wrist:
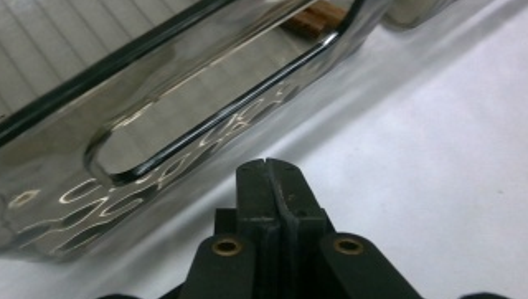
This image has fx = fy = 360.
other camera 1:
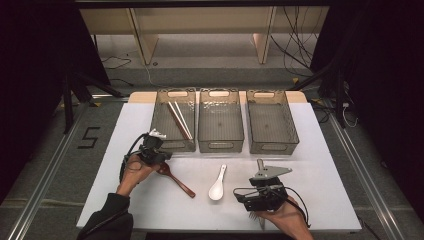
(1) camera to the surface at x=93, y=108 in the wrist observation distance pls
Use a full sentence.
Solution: The picture puts the surface at x=93, y=108 in the wrist observation at a depth of 2.1 inches.
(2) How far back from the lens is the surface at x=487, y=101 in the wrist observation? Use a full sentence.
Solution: The distance between the lens and the surface at x=487, y=101 in the wrist observation is 6.3 inches.
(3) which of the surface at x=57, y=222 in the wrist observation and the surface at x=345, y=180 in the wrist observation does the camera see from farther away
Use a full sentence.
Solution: Of the two, the surface at x=57, y=222 in the wrist observation and the surface at x=345, y=180 in the wrist observation, the farther is the surface at x=345, y=180 in the wrist observation.
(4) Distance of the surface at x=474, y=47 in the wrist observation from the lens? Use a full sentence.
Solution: The range from the camera to the surface at x=474, y=47 in the wrist observation is 6.6 inches.
